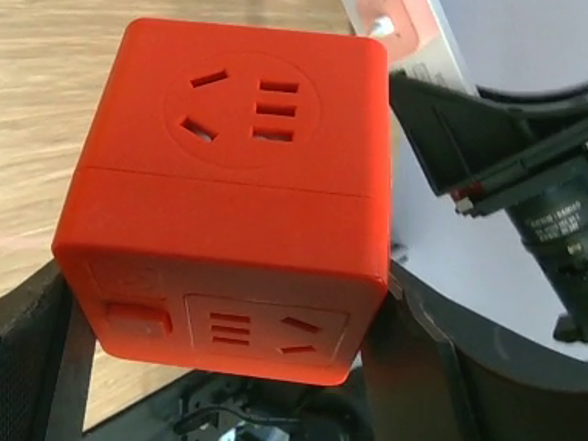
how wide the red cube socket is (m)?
About 0.055 meters
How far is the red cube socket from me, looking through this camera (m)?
About 0.099 meters
